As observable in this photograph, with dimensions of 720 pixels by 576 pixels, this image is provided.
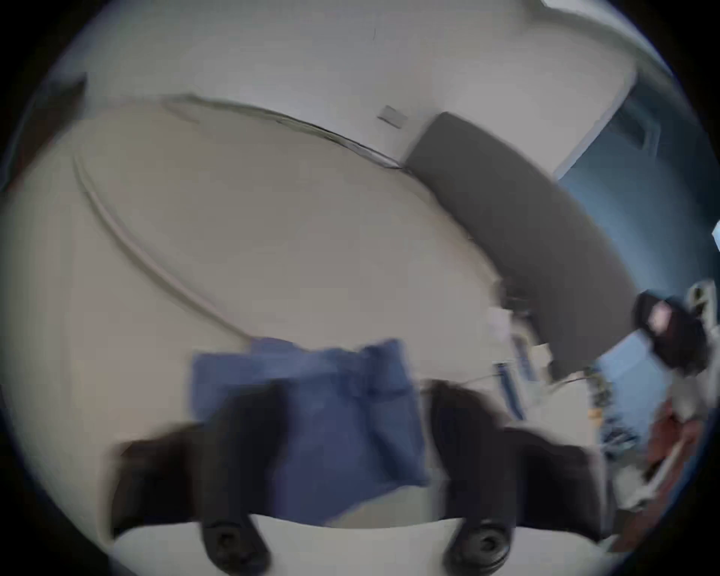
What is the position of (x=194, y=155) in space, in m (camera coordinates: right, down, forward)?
(-0.403, -0.325, 0.344)

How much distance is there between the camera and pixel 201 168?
33.1 centimetres

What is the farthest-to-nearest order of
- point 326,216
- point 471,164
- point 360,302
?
point 471,164 → point 326,216 → point 360,302

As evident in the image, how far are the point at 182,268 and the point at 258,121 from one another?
86.7cm

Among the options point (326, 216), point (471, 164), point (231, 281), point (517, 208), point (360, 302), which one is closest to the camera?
point (231, 281)

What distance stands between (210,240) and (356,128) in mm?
1190

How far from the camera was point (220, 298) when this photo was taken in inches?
8.80

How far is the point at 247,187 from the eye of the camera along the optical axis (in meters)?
0.370

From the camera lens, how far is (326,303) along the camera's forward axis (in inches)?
11.90

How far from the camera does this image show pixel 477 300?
0.568 meters

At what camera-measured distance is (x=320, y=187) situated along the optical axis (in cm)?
51.5

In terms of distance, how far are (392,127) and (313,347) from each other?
137.2cm

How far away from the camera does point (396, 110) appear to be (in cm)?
96.8

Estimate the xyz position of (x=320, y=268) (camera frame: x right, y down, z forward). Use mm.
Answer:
(-65, -33, 338)

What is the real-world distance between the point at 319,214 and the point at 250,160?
26.2 centimetres

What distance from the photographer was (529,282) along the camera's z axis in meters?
0.660

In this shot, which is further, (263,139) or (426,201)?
(426,201)

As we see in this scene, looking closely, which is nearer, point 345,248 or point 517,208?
point 345,248

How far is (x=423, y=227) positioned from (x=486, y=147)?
0.646 metres

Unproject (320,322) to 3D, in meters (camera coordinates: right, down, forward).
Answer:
(-0.053, 0.044, 0.278)

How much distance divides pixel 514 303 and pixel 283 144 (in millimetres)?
986

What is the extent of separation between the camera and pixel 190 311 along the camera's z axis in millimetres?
193
